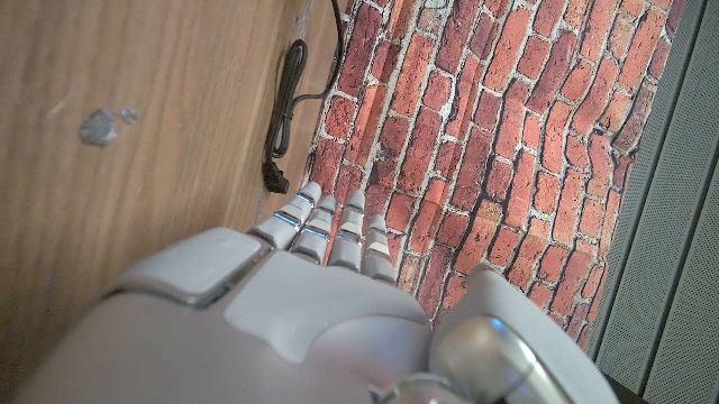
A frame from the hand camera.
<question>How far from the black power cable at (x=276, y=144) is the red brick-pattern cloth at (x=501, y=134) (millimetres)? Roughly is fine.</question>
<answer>565 millimetres</answer>
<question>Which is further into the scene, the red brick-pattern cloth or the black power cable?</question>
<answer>the red brick-pattern cloth</answer>
